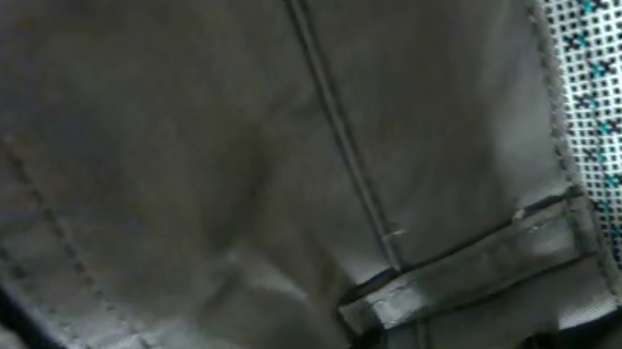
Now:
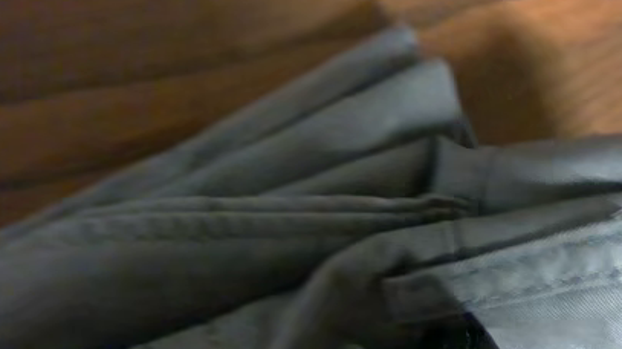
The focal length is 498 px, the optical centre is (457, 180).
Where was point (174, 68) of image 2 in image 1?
out of view
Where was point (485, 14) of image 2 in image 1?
out of view
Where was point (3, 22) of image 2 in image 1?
out of view
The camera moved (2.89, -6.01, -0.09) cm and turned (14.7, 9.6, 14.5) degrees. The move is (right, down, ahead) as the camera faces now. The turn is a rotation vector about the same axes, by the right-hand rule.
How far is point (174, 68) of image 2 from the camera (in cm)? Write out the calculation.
In image 1: out of view, so can't triangulate
Depth by eye: about 9.9 cm
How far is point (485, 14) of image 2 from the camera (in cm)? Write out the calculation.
In image 1: out of view, so can't triangulate
Depth by eye: about 13.4 cm
